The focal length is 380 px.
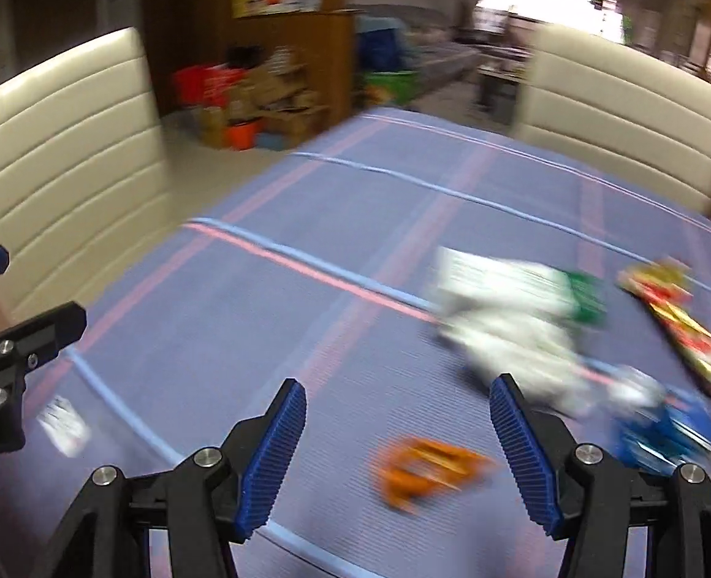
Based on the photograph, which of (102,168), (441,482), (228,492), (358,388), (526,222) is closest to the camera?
(228,492)

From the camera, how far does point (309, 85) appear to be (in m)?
2.135

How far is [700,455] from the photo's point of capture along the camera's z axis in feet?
0.417

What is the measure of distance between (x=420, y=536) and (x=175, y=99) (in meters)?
3.996

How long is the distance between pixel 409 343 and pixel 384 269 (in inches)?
2.78

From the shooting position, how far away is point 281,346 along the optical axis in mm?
231

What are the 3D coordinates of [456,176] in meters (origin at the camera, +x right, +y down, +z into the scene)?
(0.111, -0.126, 0.396)

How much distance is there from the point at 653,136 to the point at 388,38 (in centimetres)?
245.0

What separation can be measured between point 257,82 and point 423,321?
2288 millimetres

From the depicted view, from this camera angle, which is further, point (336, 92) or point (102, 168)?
point (336, 92)

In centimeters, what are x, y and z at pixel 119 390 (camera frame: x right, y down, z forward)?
(-15.4, 6.4, 20.2)

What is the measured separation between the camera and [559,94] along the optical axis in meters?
0.479

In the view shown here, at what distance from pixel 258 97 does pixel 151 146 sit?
72.25 inches

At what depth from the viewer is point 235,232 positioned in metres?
0.317

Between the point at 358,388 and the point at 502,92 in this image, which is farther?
the point at 502,92

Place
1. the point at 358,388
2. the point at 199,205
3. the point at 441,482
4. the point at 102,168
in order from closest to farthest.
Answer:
the point at 441,482 < the point at 358,388 < the point at 102,168 < the point at 199,205

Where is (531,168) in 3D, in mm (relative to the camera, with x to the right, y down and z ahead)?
(220, -154, 423)

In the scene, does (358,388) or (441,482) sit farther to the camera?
(358,388)

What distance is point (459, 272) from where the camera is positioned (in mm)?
221

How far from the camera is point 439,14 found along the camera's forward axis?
14.616ft

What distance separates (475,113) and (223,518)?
346.1 cm

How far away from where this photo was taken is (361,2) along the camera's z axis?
3.180 meters

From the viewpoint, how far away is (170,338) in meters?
0.234
